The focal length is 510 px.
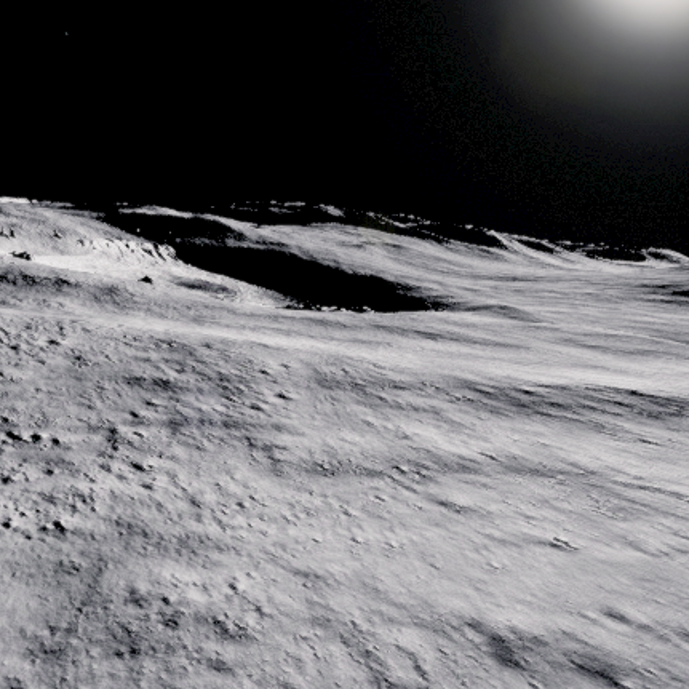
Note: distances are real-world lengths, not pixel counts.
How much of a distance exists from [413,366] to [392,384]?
27.5 feet

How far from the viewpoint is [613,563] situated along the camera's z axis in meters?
17.2

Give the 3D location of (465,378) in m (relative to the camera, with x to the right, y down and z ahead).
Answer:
(10.12, 2.78, 44.97)

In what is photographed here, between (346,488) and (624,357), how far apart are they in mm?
70985

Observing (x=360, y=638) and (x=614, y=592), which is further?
(x=614, y=592)

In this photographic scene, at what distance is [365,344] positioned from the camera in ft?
217

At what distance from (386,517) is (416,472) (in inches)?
207

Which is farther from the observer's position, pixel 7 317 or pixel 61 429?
pixel 7 317

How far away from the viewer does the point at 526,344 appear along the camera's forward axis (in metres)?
82.0

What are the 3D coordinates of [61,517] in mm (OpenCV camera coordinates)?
(-9745, 5909, 17222)

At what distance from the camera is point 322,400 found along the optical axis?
34.3 m

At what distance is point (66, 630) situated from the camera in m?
12.0

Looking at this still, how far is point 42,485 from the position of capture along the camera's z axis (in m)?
19.2

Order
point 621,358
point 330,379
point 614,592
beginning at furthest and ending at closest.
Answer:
point 621,358, point 330,379, point 614,592

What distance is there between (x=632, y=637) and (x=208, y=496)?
13.7 metres

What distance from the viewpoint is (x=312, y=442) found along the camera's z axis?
1056 inches

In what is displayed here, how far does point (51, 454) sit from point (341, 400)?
18.1 meters

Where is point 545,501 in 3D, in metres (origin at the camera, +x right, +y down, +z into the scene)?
(8.09, 6.34, 22.22)

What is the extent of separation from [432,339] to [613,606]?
6316 cm

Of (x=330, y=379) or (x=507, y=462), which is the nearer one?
(x=507, y=462)

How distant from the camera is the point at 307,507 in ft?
64.3

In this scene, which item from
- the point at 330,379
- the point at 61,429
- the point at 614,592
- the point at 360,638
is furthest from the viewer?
the point at 330,379

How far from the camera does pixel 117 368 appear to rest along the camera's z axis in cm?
3499
